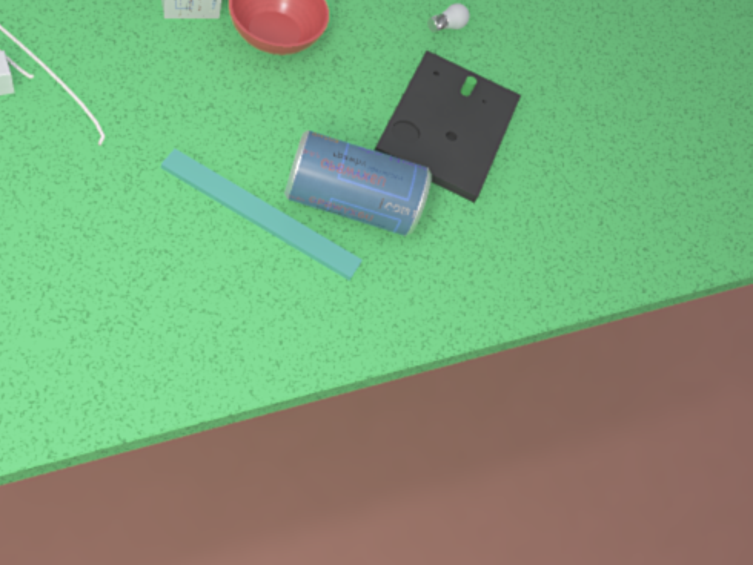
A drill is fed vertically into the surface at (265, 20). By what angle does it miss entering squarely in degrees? 1
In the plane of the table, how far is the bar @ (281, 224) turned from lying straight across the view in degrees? 28
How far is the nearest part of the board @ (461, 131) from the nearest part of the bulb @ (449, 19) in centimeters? 3.1
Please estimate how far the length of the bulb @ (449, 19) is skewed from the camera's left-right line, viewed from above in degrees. 33
